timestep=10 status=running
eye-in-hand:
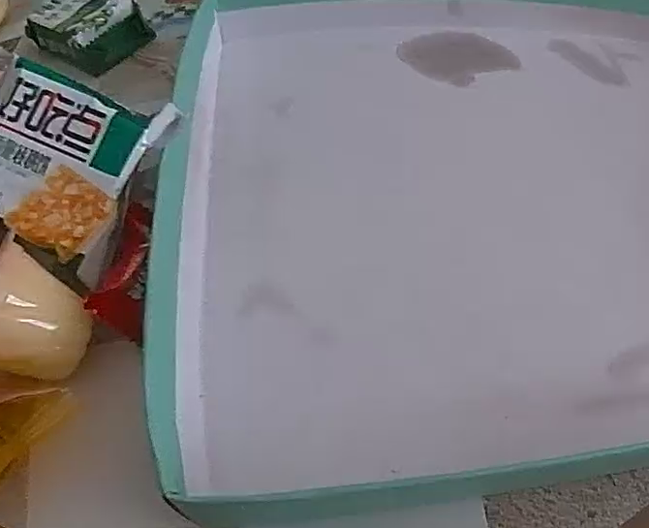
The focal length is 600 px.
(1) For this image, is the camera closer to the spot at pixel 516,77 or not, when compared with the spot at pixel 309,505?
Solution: no
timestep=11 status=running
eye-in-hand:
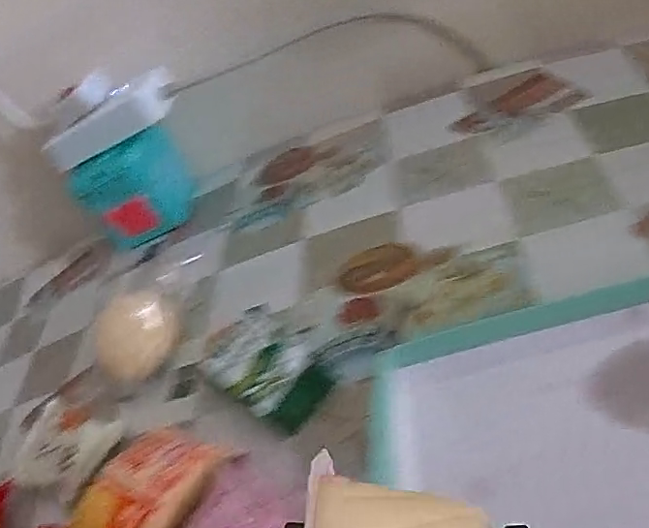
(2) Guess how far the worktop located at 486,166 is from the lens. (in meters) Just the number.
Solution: 0.386
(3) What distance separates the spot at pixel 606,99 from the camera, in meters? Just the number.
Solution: 0.389
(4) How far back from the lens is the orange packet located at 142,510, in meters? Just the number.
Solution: 0.242
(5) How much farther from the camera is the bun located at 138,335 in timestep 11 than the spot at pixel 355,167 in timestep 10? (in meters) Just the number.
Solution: 0.137
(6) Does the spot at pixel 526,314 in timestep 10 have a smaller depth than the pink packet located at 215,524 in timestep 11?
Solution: yes
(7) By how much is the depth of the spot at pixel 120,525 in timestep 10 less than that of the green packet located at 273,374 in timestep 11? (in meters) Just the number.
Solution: 0.143
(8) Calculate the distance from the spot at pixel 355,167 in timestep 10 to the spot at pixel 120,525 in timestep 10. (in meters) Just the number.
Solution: 0.146
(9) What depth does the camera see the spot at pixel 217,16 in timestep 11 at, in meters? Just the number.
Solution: 0.455
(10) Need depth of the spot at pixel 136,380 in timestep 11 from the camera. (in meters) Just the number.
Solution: 0.363
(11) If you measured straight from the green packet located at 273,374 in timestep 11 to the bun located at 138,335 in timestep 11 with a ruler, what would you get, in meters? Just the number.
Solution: 0.113
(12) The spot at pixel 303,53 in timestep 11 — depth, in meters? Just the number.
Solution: 0.479
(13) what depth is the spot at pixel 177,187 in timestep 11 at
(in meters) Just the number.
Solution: 0.503
